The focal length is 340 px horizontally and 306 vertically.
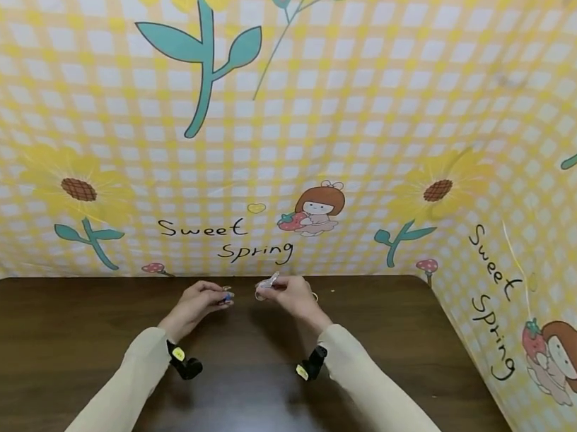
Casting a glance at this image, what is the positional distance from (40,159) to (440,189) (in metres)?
0.677

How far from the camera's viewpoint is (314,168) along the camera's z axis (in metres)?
0.563

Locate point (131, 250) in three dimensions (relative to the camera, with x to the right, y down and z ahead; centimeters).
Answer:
(-31.4, 7.7, 67.0)

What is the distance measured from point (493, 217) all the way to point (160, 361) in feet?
2.021

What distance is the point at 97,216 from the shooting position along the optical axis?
593 millimetres

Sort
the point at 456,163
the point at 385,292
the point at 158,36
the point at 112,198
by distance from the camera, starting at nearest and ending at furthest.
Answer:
the point at 158,36 < the point at 112,198 < the point at 456,163 < the point at 385,292

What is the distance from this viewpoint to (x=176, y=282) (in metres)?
0.823

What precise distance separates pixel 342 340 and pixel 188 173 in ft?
1.151

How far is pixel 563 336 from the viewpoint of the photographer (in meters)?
0.478

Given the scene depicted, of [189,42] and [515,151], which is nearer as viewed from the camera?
[189,42]

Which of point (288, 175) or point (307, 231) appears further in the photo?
point (307, 231)

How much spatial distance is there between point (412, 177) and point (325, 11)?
0.340 meters

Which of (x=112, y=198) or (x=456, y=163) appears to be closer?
(x=112, y=198)

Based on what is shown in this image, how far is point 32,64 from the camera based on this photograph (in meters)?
0.365

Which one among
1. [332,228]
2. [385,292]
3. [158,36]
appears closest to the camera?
[158,36]

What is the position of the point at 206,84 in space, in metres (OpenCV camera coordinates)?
(-0.099, -0.175, 0.404)

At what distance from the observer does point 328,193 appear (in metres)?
0.618

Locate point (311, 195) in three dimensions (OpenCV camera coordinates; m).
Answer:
(0.040, -0.040, 0.616)

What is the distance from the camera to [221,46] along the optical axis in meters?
0.374

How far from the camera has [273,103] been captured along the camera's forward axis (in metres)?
0.449

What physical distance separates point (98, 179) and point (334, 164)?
0.375 m

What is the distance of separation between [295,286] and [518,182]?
16.48 inches

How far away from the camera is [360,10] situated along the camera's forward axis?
0.393 meters
